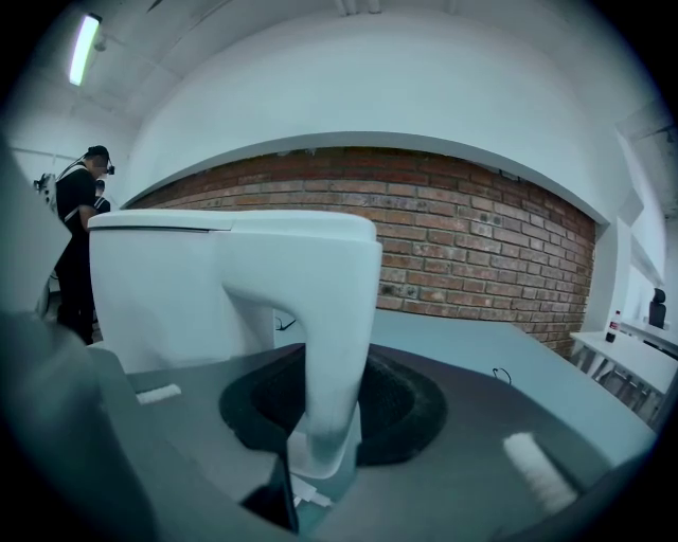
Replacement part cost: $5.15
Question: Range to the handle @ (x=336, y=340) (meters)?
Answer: 0.068 m

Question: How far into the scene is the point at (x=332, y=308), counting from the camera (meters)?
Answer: 0.066 m

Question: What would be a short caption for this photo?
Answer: Gripper at a white handled container

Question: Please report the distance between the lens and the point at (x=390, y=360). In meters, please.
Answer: 0.075 m

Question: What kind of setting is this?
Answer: Indoor room with a brick wall

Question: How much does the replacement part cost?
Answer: $5.15

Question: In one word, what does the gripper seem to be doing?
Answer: Grasping

